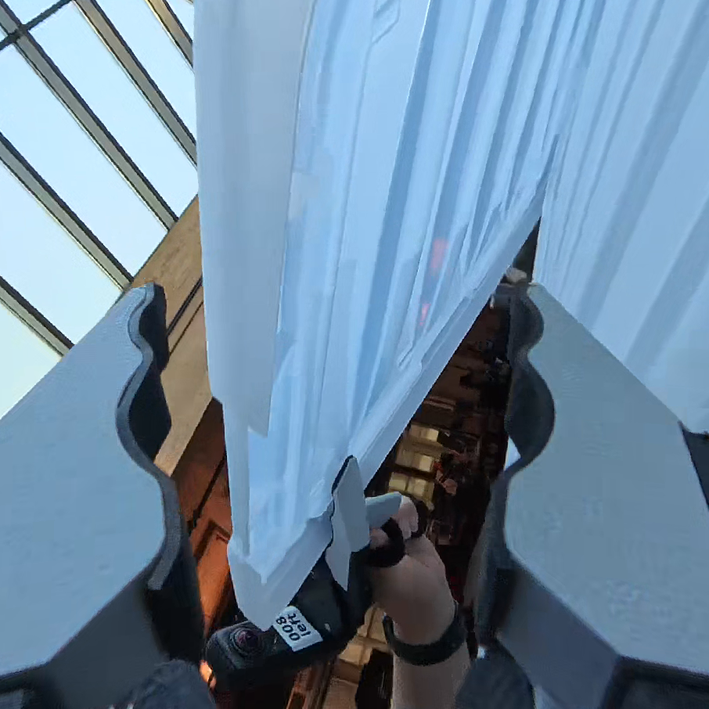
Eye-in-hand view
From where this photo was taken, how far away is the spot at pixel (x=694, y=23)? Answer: 0.190 m
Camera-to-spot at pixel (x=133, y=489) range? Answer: 0.081 m
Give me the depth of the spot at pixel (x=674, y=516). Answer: 0.078 m
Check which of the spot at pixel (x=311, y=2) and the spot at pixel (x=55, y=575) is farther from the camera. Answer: the spot at pixel (x=311, y=2)
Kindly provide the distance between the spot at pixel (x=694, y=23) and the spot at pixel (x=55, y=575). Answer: 0.221 m
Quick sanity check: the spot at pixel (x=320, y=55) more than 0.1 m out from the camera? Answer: yes
